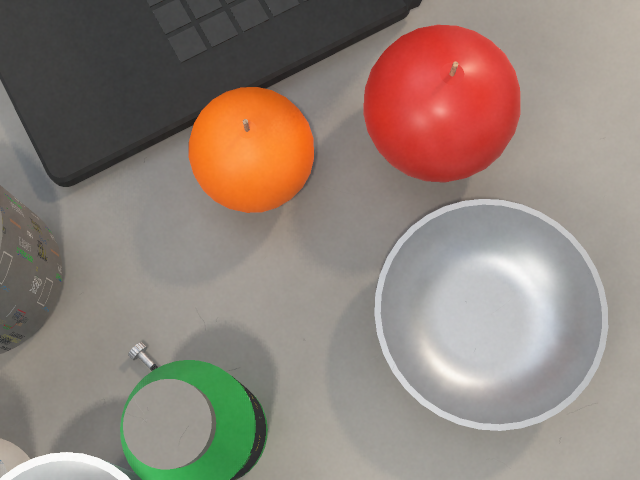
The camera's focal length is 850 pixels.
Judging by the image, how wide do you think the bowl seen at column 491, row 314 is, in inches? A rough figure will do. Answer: 4 inches
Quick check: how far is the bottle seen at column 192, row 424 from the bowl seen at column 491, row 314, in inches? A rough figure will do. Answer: 8 inches
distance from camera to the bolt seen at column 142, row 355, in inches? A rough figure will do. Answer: 17 inches
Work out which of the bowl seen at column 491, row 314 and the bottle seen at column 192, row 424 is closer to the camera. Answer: The bottle
